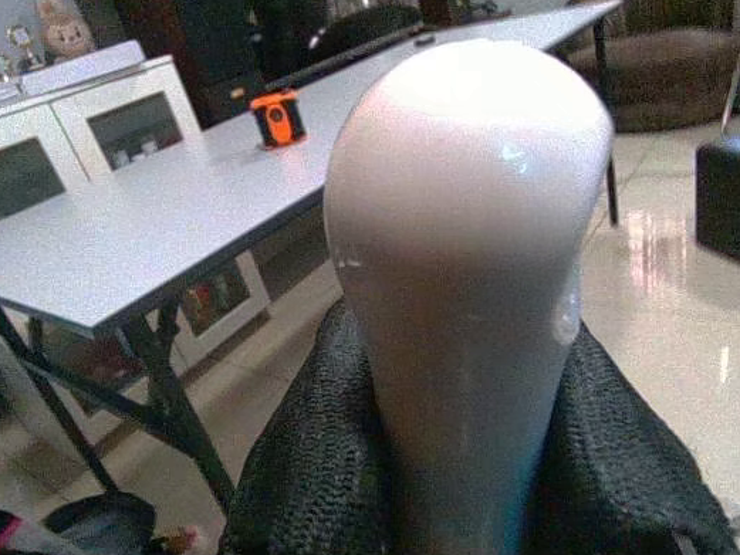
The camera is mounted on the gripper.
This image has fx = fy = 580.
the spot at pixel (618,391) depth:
6.5 centimeters
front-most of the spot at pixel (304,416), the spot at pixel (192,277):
The spot at pixel (304,416)
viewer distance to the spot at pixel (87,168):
134.2 centimeters
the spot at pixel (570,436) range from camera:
6.2 centimeters
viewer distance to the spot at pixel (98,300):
57.4 centimeters
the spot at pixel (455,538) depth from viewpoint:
6.6 centimeters
